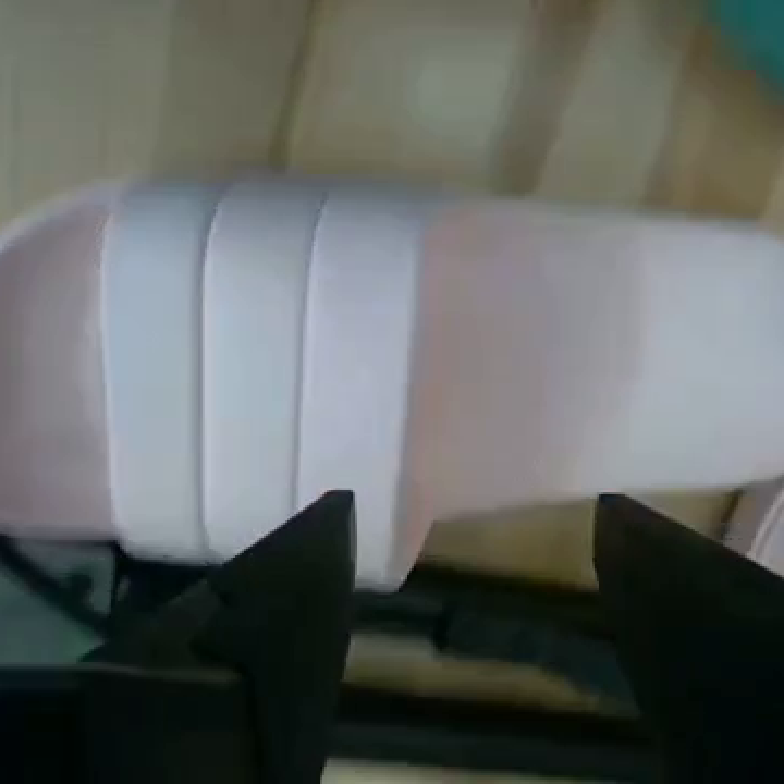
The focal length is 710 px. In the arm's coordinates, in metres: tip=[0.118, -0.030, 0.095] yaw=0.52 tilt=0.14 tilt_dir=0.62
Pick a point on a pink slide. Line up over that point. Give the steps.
Pink slide: pixel (388, 358)
Going straight down, the gripper lands at: (431, 416)
Error right in the picture ≈ -0.010 m
Error up in the picture ≈ 0.014 m
Picture right, in the arm's axes = (cos(yaw), sin(yaw)) = (cos(0.52), sin(0.52)) = (0.868, 0.497)
Picture up, in the arm's axes = (-sin(yaw), cos(yaw)) = (-0.497, 0.868)
Move = error right × picture right + error up × picture up = -0.010 × (0.868, 0.497) + 0.014 × (-0.497, 0.868) = (-0.016, 0.007) m
Target = tip + move = (0.118, -0.030) + (-0.016, 0.007) = (0.102, -0.023) m
Distance to move = √((-0.016)² + 0.007²) = 0.017 m
Lined up to begin with (within 0.02 m)? 0.017 < 0.02, so yes
